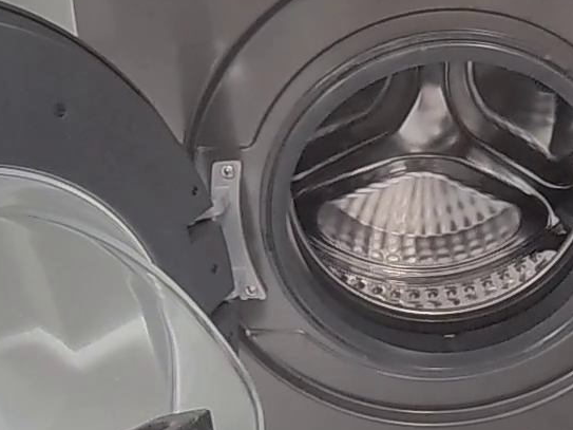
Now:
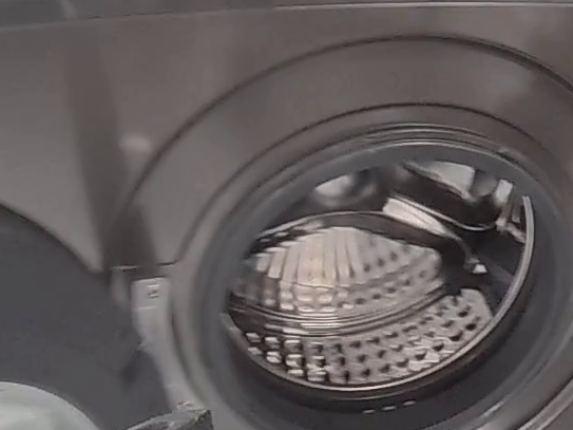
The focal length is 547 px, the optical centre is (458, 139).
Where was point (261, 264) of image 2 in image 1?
[347, 205]
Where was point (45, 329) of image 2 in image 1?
[121, 161]
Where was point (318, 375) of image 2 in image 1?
[385, 299]
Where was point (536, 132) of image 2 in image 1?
out of view
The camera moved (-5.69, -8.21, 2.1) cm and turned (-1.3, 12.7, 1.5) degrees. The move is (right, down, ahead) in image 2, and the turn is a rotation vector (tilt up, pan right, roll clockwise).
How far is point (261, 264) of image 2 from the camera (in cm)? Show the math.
In image 1: (347, 205)
Lens distortion: too large to triangulate
Estimated depth ≈ 68.3 cm
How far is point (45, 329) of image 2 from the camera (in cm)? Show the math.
In image 1: (121, 161)
Lens distortion: too large to triangulate
Estimated depth ≈ 22.7 cm
